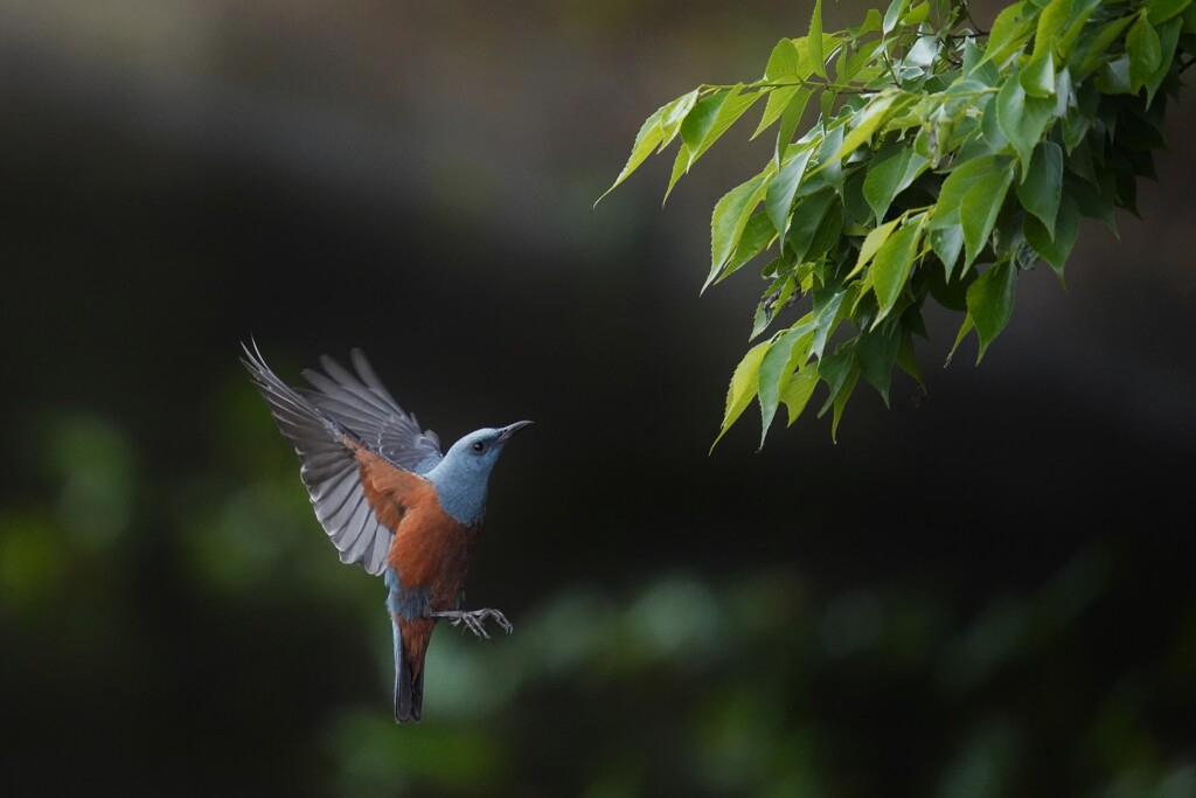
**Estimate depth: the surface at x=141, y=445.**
1.33 metres

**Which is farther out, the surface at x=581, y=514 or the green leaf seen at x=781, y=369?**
The surface at x=581, y=514

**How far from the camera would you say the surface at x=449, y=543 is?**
1.30 metres

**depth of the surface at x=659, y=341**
1.44 metres

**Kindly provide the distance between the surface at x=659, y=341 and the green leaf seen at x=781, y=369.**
0.46 metres

